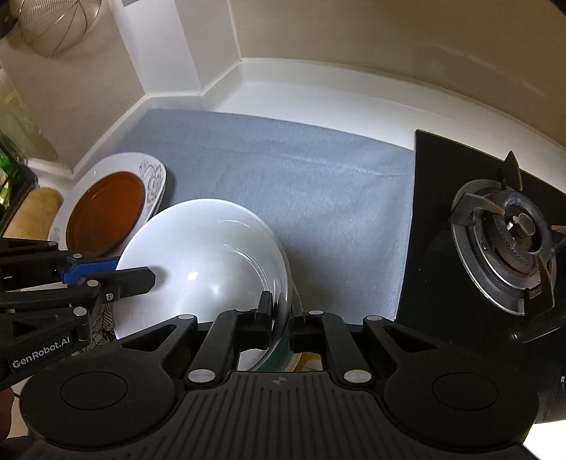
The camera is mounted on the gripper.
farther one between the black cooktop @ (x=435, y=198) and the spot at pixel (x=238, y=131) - The spot at pixel (x=238, y=131)
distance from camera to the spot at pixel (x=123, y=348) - 6.2 centimetres
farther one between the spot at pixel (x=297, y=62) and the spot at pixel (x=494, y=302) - The spot at pixel (x=297, y=62)
